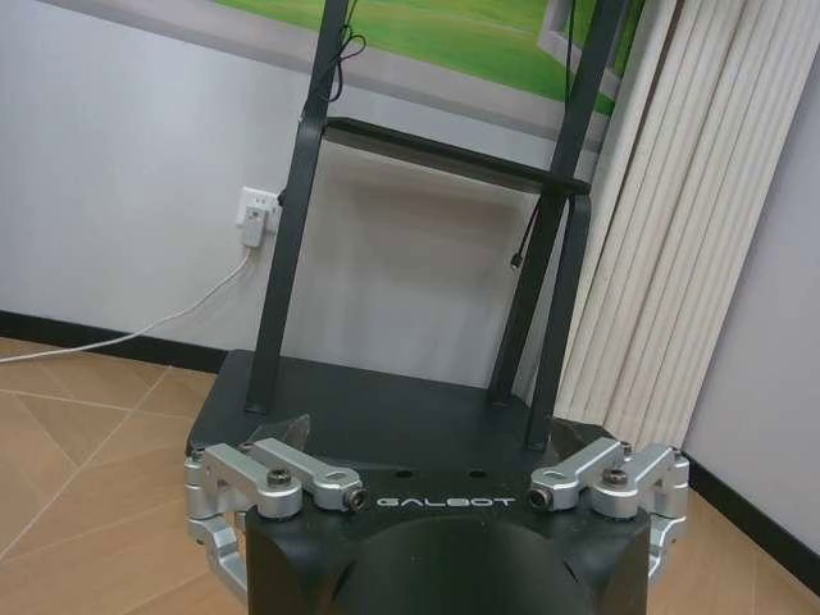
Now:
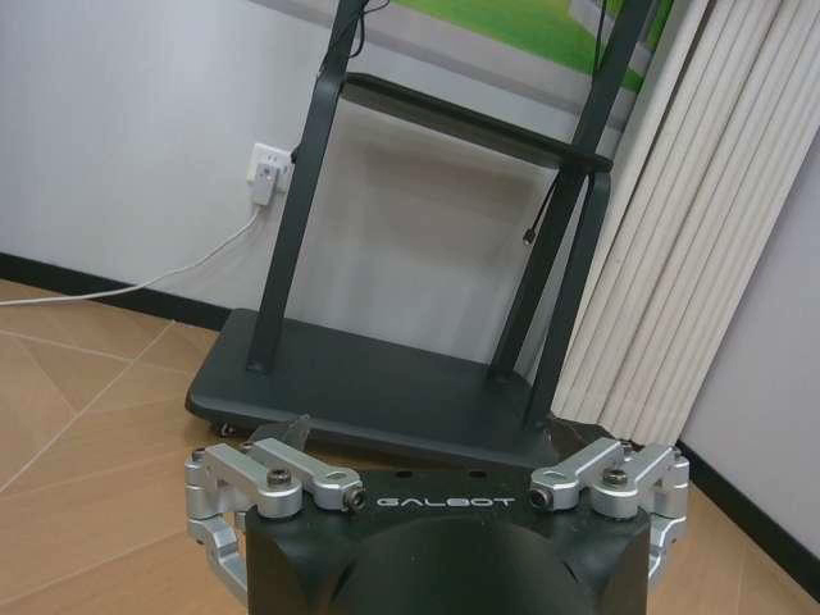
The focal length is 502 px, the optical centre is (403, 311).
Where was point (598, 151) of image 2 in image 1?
[577, 173]
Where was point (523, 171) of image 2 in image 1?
[506, 198]
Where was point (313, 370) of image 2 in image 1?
[311, 408]
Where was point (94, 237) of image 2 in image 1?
[88, 289]
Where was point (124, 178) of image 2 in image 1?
[116, 230]
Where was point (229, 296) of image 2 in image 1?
[225, 338]
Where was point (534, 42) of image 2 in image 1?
[507, 75]
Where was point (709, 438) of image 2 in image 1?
[710, 447]
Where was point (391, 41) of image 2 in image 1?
[369, 83]
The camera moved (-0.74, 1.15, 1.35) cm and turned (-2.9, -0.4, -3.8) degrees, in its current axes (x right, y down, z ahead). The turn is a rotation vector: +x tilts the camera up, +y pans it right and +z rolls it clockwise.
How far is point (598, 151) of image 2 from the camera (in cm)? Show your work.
In image 1: (577, 173)
Lens distortion: small
Without the rotation = (577, 173) rotated by (2.9, 0.4, 3.8) degrees = (593, 157)
Parallax in y = 157 - 151 = 6 px, too small to triangulate
Depth ≈ 112.6 cm
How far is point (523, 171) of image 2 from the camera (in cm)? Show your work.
In image 1: (506, 198)
Lens distortion: small
Without the rotation = (506, 198) rotated by (2.9, 0.4, 3.8) degrees = (519, 178)
Parallax in y = 178 - 171 = 7 px, too small to triangulate
Depth ≈ 113.0 cm
